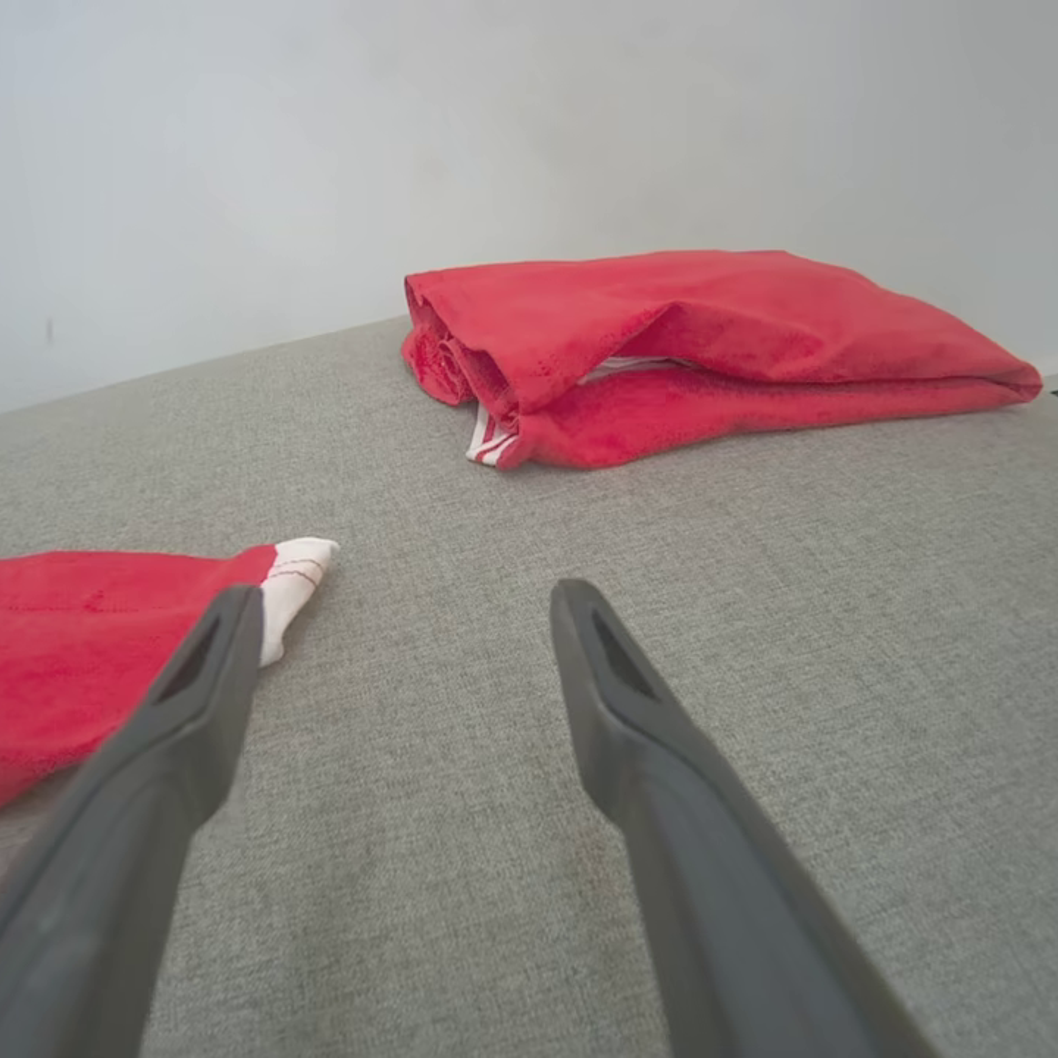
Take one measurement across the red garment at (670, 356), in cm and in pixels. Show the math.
True size ~ 22.8 cm
Opposite edges: (416, 374), (982, 335)
Size in pixels = sqrt((982 - 416)**2 + (374 - 335)**2) = 567 px
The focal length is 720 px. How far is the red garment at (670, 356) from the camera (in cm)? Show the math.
Distance from the camera = focal length * true size / size in pixels = 720 * 22.8 / 567 = 29.0 cm
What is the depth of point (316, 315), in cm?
58.1
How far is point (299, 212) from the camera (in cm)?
53.8
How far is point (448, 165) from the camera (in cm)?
54.0
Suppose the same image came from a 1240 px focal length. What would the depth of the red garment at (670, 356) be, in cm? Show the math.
Distance from the camera = focal length * true size / size in pixels = 1240 * 22.8 / 567 = 49.9 cm
